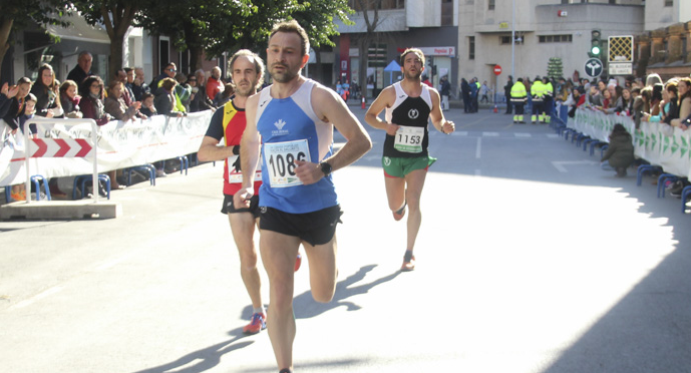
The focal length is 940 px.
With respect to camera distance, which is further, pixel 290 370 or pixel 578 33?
pixel 578 33

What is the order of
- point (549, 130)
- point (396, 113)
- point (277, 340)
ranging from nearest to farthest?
point (277, 340) < point (396, 113) < point (549, 130)

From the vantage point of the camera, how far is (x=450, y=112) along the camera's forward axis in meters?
51.8

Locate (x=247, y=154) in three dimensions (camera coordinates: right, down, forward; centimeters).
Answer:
(-59, -19, 567)

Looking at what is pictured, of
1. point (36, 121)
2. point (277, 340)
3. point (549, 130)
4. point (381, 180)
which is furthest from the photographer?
point (549, 130)

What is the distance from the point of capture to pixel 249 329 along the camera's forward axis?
252 inches

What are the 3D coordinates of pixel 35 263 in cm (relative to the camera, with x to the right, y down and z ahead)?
(-291, 72, 905)

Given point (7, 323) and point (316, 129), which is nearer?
point (316, 129)

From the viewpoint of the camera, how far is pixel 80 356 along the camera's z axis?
19.1 feet

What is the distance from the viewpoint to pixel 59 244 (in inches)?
401

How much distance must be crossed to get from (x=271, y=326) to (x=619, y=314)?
295cm

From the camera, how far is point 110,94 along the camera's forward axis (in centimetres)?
1656

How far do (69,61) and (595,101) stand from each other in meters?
15.4

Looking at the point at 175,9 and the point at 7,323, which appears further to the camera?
the point at 175,9

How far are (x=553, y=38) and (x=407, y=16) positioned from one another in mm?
11832

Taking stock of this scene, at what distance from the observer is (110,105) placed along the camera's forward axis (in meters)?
16.3

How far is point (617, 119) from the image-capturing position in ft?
68.1

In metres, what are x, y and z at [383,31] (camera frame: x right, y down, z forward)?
(2.84, -11.53, 69.80)

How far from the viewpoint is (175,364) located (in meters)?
5.65

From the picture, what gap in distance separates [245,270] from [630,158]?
12.6 m

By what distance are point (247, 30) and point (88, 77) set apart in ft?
50.6

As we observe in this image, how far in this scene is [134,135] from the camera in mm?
16289

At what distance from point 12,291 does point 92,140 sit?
5.65 m
